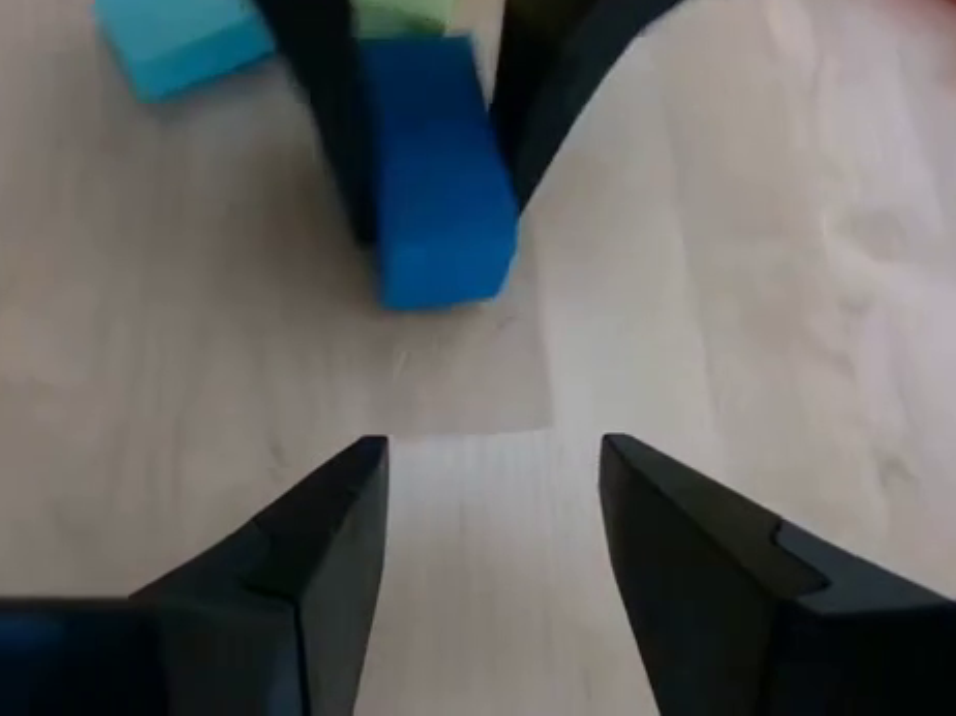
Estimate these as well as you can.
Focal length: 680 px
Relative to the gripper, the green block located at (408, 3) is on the left.
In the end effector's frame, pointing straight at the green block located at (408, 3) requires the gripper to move up.
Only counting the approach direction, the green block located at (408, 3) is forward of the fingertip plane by 11.3 centimeters.
